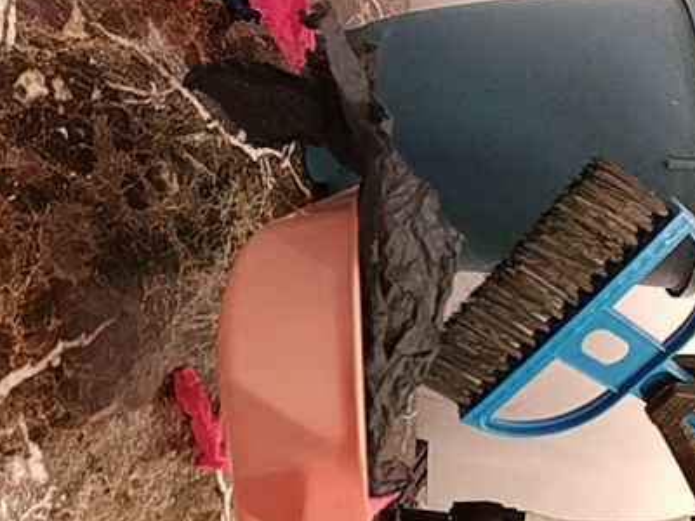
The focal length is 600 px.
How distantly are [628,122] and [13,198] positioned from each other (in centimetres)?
32.0

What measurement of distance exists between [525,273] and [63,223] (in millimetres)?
161

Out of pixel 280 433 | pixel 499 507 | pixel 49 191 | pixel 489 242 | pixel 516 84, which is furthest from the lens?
pixel 499 507

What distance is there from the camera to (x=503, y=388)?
7.69 inches

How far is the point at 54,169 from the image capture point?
19.7 centimetres

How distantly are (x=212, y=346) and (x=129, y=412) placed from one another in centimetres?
7.2

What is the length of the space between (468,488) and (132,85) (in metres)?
0.75

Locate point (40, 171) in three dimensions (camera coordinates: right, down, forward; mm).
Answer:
(-108, -34, 192)

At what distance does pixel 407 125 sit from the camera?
0.38 m

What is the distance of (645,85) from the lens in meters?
0.32

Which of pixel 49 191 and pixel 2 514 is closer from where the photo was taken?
pixel 2 514

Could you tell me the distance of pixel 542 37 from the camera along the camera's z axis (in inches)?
13.83

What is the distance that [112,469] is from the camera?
8.69 inches

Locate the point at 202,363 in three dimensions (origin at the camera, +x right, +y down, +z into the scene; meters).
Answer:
(-0.073, 0.052, 0.291)

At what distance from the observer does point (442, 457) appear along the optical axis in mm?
822

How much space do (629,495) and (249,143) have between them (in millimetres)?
717

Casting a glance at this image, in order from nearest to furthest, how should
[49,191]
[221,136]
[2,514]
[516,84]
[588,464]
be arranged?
[2,514] < [49,191] < [221,136] < [516,84] < [588,464]

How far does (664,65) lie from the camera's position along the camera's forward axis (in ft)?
1.03

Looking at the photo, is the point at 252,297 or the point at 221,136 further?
the point at 221,136

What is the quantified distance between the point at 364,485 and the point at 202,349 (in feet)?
0.63

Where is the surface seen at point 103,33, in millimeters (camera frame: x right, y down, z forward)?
(-98, -95, 220)

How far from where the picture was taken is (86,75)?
0.695ft

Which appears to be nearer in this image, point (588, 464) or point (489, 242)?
point (489, 242)
